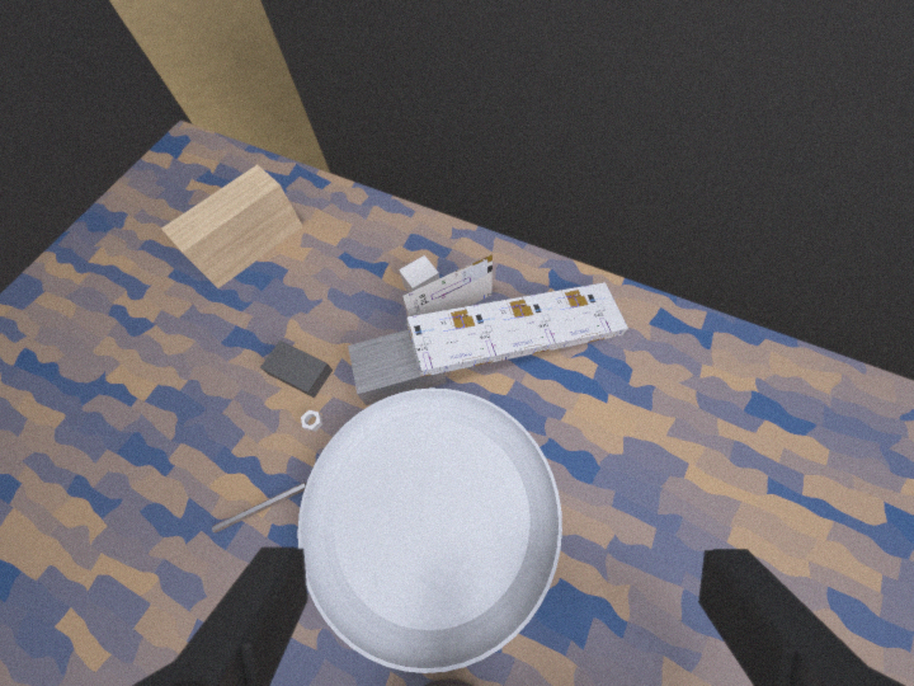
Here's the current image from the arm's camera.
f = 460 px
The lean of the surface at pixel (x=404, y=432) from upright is 89°.
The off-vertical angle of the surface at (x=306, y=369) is 90°.
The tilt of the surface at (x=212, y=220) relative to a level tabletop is 0°.
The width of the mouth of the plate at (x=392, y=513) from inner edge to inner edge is 7.9 inches.
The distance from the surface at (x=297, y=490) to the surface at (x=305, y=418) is 2.4 inches.
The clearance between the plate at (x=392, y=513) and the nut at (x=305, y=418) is 1.1 inches.
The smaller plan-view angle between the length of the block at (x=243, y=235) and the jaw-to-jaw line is 45°.
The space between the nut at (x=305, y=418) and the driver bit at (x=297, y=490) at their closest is 1.7 inches.
